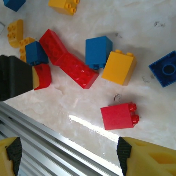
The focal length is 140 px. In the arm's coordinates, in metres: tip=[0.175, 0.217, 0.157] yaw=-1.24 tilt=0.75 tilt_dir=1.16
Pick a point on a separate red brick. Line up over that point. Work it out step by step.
Separate red brick: at (118, 116)
Spot straight below the gripper: (119, 118)
Error right in the image ≈ -0.001 m
Error up in the image ≈ 0.001 m
Image right, in the arm's axes = (cos(yaw), sin(yaw)) = (cos(-1.24), sin(-1.24)) = (0.325, -0.946)
Image up, in the arm's axes = (-sin(yaw), cos(yaw)) = (0.946, 0.325)
Move = error right × image right + error up × image up = -0.001 × (0.325, -0.946) + 0.001 × (0.946, 0.325) = (0.001, 0.001) m
New position = tip + move = (0.175, 0.217) + (0.001, 0.001) = (0.176, 0.218) m
Distance to move = √(0.001² + 0.001²) = 0.001 m
Lined up already (within 0.02 m)? 0.001 < 0.02, so yes
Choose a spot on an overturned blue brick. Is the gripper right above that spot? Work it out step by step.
Overturned blue brick: at (168, 68)
Spot straight below the gripper: (119, 118)
Error right in the image ≈ 0.056 m
Error up in the image ≈ 0.061 m
Image right, in the arm's axes = (cos(yaw), sin(yaw)) = (cos(-1.24), sin(-1.24)) = (0.325, -0.946)
Image up, in the arm's axes = (-sin(yaw), cos(yaw)) = (0.946, 0.325)
Move = error right × image right + error up × image up = 0.056 × (0.325, -0.946) + 0.061 × (0.946, 0.325) = (0.076, -0.033) m
New position = tip + move = (0.175, 0.217) + (0.076, -0.033) = (0.251, 0.184) m
Distance to move = √(0.076² + (-0.033)²) = 0.083 m
Lined up (within 0.02 m)? 0.083 ≥ 0.02, so no
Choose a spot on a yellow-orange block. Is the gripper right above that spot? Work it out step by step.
Yellow-orange block: at (119, 67)
Spot straight below the gripper: (119, 118)
Error right in the image ≈ 0.002 m
Error up in the image ≈ 0.066 m
Image right, in the arm's axes = (cos(yaw), sin(yaw)) = (cos(-1.24), sin(-1.24)) = (0.325, -0.946)
Image up, in the arm's axes = (-sin(yaw), cos(yaw)) = (0.946, 0.325)
Move = error right × image right + error up × image up = 0.002 × (0.325, -0.946) + 0.066 × (0.946, 0.325) = (0.063, 0.020) m
New position = tip + move = (0.175, 0.217) + (0.063, 0.020) = (0.238, 0.237) m
Distance to move = √(0.063² + 0.020²) = 0.066 m
Lined up (within 0.02 m)? 0.066 ≥ 0.02, so no
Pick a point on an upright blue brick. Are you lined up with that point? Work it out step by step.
Upright blue brick: at (98, 51)
Spot straight below the gripper: (119, 118)
Error right in the image ≈ -0.027 m
Error up in the image ≈ 0.093 m
Image right, in the arm's axes = (cos(yaw), sin(yaw)) = (cos(-1.24), sin(-1.24)) = (0.325, -0.946)
Image up, in the arm's axes = (-sin(yaw), cos(yaw)) = (0.946, 0.325)
Move = error right × image right + error up × image up = -0.027 × (0.325, -0.946) + 0.093 × (0.946, 0.325) = (0.079, 0.056) m
New position = tip + move = (0.175, 0.217) + (0.079, 0.056) = (0.254, 0.273) m
Distance to move = √(0.079² + 0.056²) = 0.097 m
Lined up (within 0.02 m)? 0.097 ≥ 0.02, so no
